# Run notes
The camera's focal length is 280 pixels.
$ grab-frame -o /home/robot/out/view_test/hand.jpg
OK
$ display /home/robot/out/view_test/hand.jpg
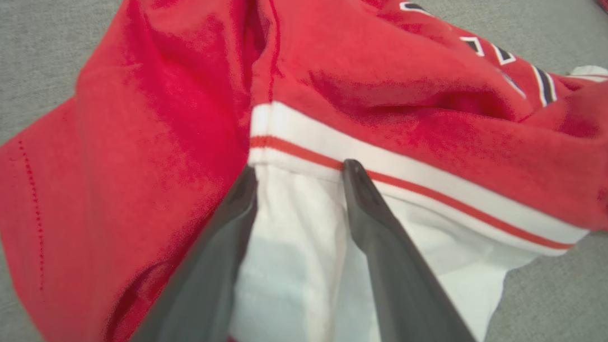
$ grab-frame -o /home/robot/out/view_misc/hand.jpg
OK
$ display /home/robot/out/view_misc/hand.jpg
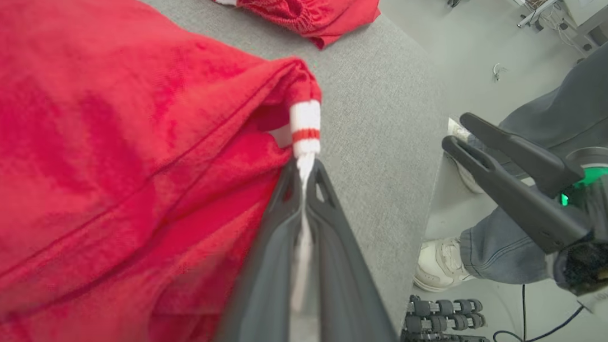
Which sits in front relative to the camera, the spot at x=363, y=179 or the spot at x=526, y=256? spot at x=363, y=179
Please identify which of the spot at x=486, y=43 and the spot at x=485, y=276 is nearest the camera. spot at x=485, y=276
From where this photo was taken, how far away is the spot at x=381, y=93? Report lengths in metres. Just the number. 0.272
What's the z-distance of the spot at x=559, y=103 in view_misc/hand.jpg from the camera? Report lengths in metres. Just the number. 0.545
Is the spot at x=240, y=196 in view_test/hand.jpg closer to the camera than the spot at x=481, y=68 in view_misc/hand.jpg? Yes
